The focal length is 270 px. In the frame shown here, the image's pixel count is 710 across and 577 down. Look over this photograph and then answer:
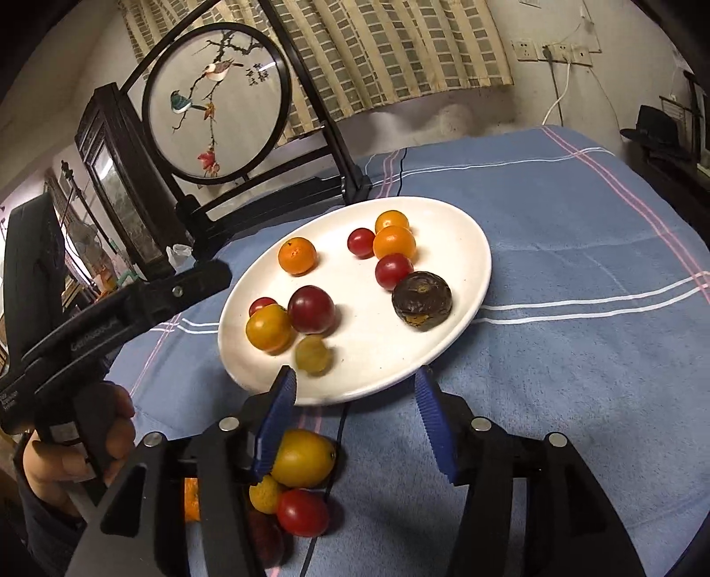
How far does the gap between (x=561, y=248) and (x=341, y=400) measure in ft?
0.744

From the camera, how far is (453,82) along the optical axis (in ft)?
1.923

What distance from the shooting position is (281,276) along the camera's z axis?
1.032 feet

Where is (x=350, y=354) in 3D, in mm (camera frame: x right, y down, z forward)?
(-5, 40, 203)

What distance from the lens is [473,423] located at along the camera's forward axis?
75mm

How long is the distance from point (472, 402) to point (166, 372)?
13.72 inches

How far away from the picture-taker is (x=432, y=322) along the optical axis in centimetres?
18.4

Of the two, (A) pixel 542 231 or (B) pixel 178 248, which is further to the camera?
(B) pixel 178 248

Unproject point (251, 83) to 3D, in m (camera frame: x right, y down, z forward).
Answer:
(-0.157, -0.327, 0.289)

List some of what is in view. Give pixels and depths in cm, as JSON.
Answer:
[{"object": "dark red plum", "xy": [311, 309], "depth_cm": 20.7}, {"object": "dark wrinkled fruit", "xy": [422, 300], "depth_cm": 18.3}, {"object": "round embroidered bird screen", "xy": [218, 111], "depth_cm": 31.9}, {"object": "blurred green grape", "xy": [312, 354], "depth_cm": 18.6}, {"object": "white plate", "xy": [462, 249], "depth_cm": 22.1}, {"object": "tangerine", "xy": [297, 254], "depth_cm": 29.0}]

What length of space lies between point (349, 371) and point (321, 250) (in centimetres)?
17.6

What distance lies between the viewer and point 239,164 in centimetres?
38.9

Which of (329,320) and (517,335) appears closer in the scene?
(517,335)

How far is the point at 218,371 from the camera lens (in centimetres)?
25.0

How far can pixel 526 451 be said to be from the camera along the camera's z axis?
6.4cm

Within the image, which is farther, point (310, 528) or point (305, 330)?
point (305, 330)

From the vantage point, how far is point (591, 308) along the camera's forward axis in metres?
0.146

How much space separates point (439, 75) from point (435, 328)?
0.833 metres
